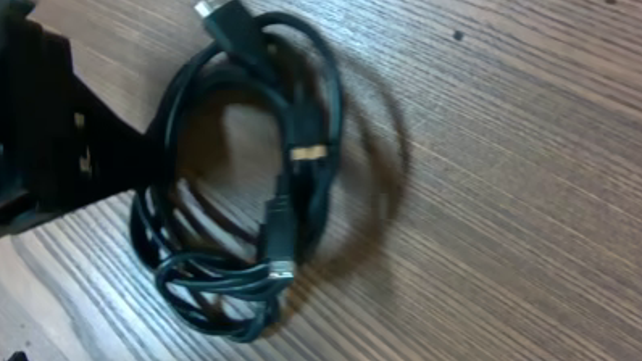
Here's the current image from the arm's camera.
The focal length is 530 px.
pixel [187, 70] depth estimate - 273 millimetres
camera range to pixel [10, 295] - 343 millimetres
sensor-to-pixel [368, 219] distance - 238 millimetres
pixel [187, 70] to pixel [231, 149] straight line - 48 millimetres
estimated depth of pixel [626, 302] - 196 millimetres
